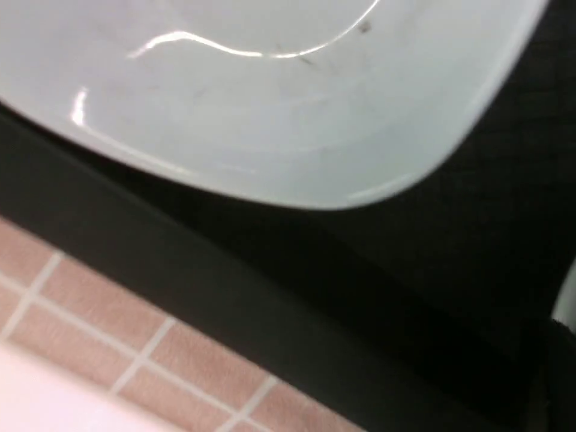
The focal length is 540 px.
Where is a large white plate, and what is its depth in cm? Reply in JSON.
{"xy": [290, 102], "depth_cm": 14.1}
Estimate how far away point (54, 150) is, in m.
0.12
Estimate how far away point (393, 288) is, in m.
0.17
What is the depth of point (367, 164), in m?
0.14
